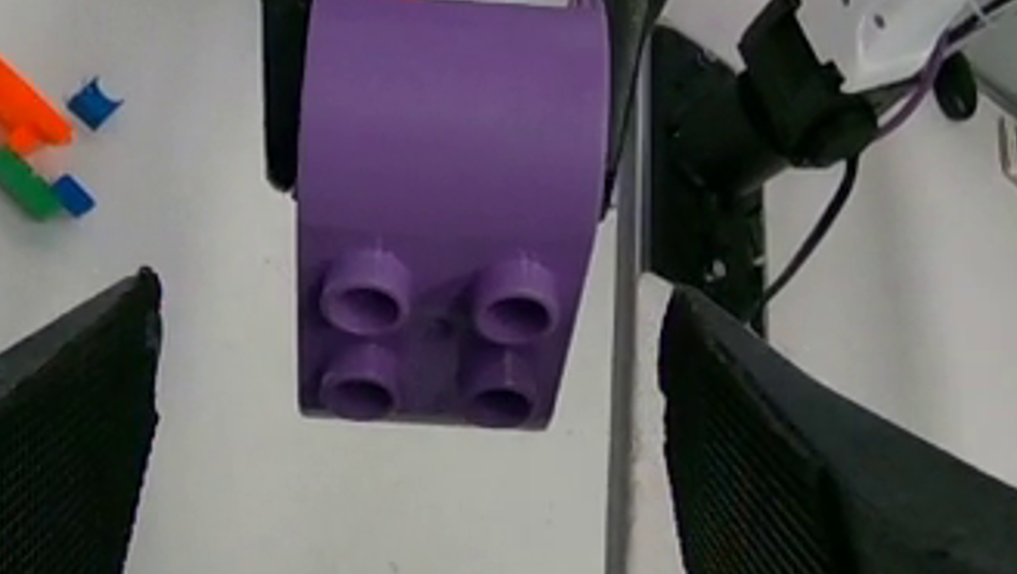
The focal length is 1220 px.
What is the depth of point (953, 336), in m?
0.852
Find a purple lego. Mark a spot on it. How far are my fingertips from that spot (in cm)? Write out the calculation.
Where the fingertips would meet: pixel (403, 304), depth: about 14.9 cm
Purple lego: pixel (451, 138), depth: about 12.2 cm
Forward = object depth - fingertip depth = 12.2 - 14.9 = -2.7 cm
Right of the fingertips: about 0.6 cm
Down from the fingertips: about -2.0 cm
Straight-line distance = sqrt(forward^2 + right^2 + down^2) = sqrt((-2.7)^2 + 0.6^2 + (-2.0)^2) = 3.4 cm
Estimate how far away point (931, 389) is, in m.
0.799
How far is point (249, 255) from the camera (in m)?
0.517
